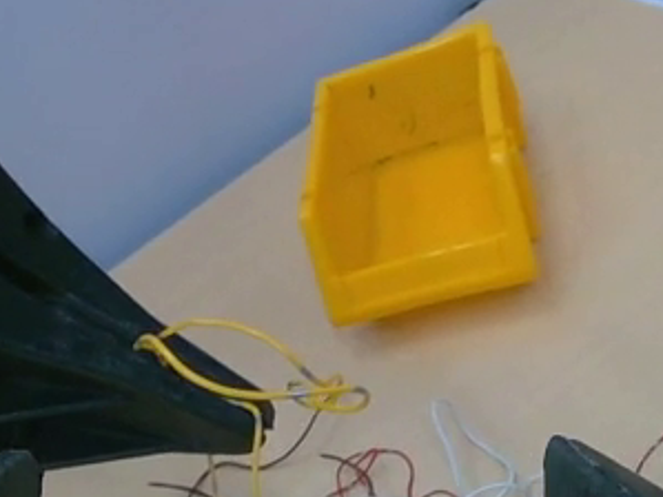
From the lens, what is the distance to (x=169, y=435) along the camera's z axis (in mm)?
233

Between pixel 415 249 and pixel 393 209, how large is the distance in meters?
0.047

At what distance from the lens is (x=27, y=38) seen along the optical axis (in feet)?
2.122

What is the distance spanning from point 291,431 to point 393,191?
19.0 centimetres

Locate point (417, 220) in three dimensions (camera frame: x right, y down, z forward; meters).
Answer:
(0.055, -0.017, 0.567)

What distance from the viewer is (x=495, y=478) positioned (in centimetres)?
41.1

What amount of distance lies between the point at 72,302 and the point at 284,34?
53.8cm

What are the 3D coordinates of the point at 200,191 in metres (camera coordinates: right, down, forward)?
(-0.112, -0.047, 0.757)

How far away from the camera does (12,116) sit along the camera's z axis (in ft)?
2.176

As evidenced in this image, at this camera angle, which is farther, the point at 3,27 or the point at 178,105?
the point at 178,105

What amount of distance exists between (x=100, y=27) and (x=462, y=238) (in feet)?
1.052

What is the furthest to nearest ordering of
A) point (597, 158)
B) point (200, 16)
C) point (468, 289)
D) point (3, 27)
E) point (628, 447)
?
point (200, 16) > point (3, 27) > point (597, 158) > point (468, 289) > point (628, 447)

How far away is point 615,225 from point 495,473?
16.8 centimetres

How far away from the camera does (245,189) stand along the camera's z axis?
0.695 meters

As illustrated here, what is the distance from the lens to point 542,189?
0.547m

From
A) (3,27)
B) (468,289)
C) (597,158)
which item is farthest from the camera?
(3,27)

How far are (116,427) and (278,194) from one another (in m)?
0.444

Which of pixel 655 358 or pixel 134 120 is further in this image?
pixel 134 120

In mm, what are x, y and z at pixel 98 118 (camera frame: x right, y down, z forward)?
(-181, -99, 693)

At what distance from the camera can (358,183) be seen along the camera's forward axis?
59.1 centimetres

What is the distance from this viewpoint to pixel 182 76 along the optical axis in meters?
0.708

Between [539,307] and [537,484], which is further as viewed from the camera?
[539,307]

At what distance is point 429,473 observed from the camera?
429 mm
